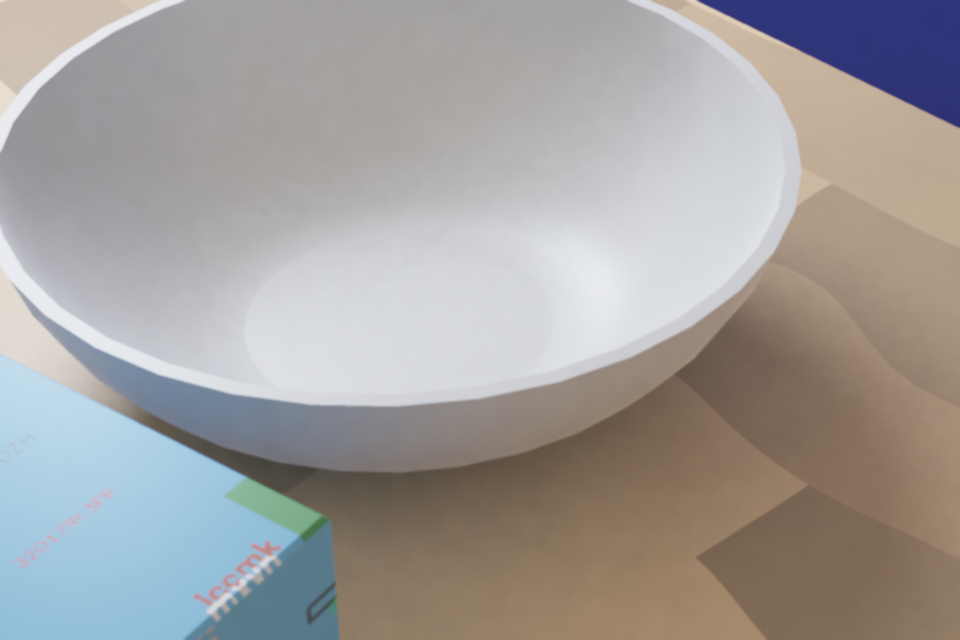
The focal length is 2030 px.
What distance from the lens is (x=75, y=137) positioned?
1.335ft

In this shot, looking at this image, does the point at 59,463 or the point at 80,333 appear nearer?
the point at 59,463

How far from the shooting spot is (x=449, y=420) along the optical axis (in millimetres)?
326

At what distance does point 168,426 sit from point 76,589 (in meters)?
0.138

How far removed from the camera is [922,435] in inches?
15.06

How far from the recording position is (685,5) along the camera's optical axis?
516 mm

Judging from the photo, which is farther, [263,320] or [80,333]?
[263,320]

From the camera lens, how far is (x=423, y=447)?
33.3 centimetres

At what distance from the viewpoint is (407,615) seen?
34.6cm

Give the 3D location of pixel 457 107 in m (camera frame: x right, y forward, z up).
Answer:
(-0.005, 0.443, 0.046)

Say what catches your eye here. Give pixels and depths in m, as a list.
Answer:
- bowl [392,217]: 0.434 m

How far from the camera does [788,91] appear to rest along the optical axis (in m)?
0.482

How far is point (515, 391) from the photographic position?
32.3 cm

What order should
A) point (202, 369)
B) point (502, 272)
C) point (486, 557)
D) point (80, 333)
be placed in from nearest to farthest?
point (80, 333)
point (486, 557)
point (202, 369)
point (502, 272)

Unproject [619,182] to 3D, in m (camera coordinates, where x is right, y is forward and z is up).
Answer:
(0.029, 0.424, 0.029)

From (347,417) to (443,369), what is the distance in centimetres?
7.1

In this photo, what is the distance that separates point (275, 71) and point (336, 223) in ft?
0.120

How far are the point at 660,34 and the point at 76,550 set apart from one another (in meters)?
0.207
